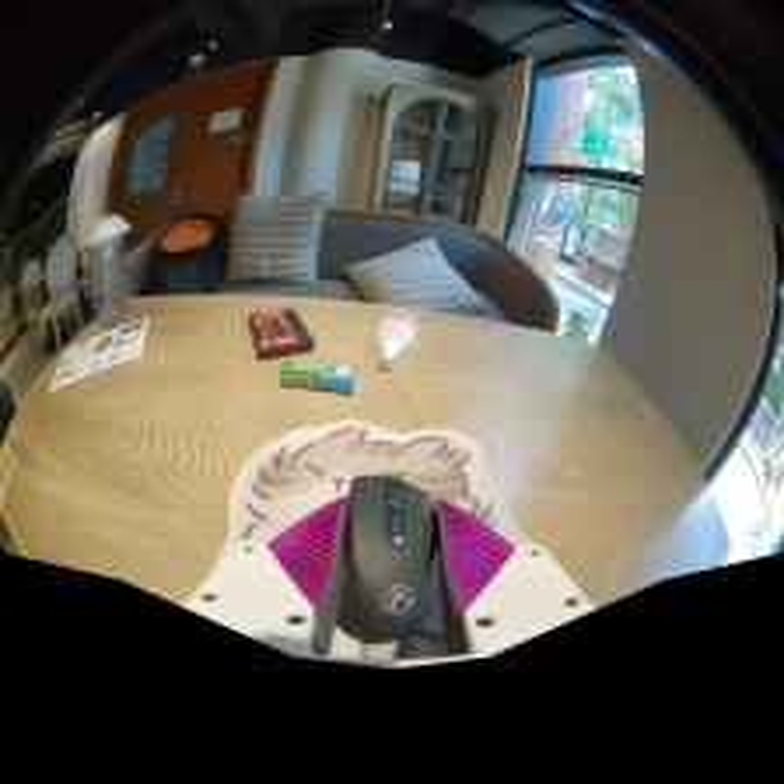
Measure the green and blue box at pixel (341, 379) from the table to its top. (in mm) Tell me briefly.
It stands 23 millimeters high.
